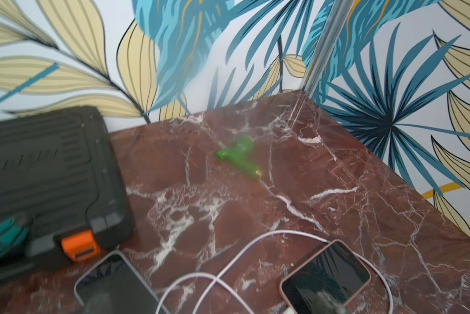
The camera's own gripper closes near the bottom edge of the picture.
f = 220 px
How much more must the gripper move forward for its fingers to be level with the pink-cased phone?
24.2 centimetres
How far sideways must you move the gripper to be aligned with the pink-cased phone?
right 22.3 centimetres
